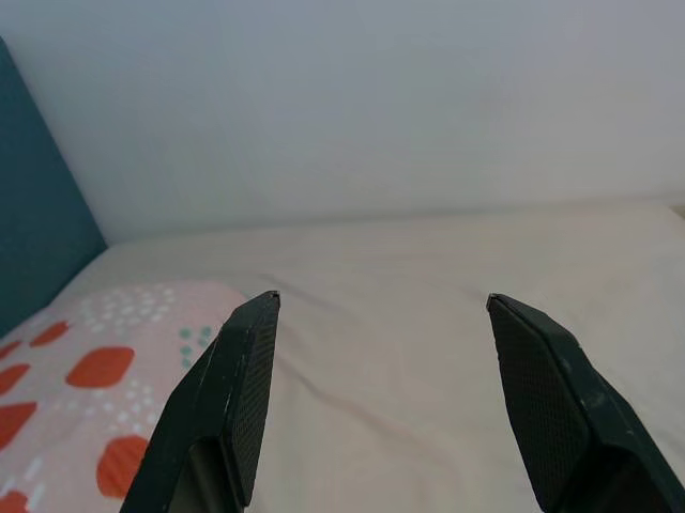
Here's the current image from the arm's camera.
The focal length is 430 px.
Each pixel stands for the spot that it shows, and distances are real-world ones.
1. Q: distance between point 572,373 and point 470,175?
About 84.8 cm apart.
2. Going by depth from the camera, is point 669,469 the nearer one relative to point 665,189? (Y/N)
Y
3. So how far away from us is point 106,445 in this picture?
Roughly 37.2 cm.
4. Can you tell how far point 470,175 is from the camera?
Depth: 87.8 cm.
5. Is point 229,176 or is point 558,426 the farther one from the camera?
It would be point 229,176.
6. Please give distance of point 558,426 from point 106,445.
About 40.5 cm.
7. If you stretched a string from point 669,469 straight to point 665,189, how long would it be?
roughly 101.7 cm
